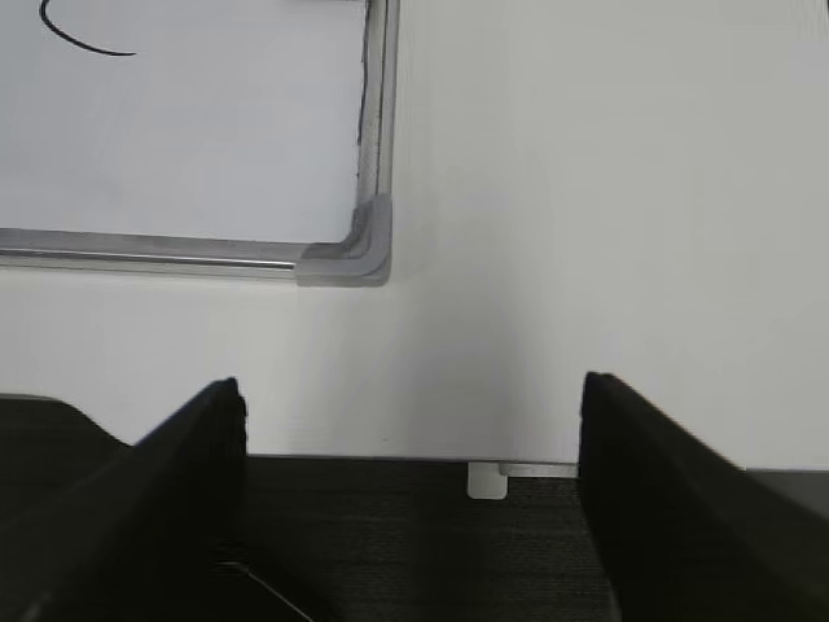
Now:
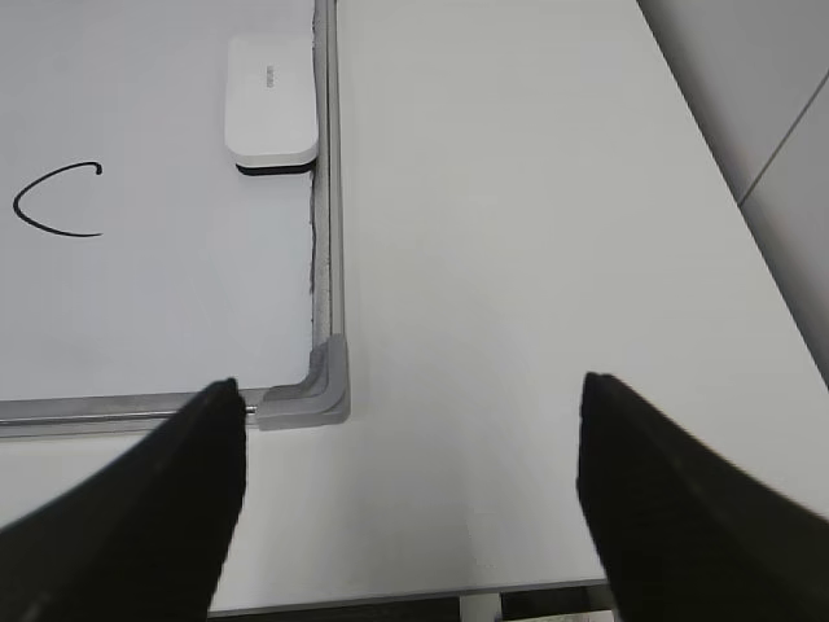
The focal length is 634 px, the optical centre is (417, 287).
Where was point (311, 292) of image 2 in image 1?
[358, 143]
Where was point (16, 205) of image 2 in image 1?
[43, 12]
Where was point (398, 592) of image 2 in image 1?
[423, 456]
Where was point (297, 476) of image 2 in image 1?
[332, 335]
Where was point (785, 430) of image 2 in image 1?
out of view
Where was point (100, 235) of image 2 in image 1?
[134, 55]
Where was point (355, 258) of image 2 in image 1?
[408, 108]
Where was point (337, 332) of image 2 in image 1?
[383, 191]
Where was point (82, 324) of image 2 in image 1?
[117, 155]
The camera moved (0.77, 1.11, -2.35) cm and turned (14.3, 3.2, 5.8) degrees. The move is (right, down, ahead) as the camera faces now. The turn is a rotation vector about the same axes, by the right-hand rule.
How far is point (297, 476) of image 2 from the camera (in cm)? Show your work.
Match in image 1: (332, 335)
Lens distortion: small
Corrected for the turn = (332, 335) rotated by (-14.3, -3.2, -5.8) degrees = (304, 513)
Disparity in y = 513 − 476 = 37 px
Pixels from centre = 513 − 287 = 226 px
Depth = (focal length × move down − pixels from centre × move ahead) ÷ disparity = (634 × 1.11 − 226 × (-2.35)) ÷ 37 = (703.74 − (-531.1)) ÷ 37 = 1234.84 ÷ 37 = 33.4 cm
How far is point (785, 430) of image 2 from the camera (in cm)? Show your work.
Match in image 1: out of view, so can't triangulate
Depth ≈ 35.7 cm
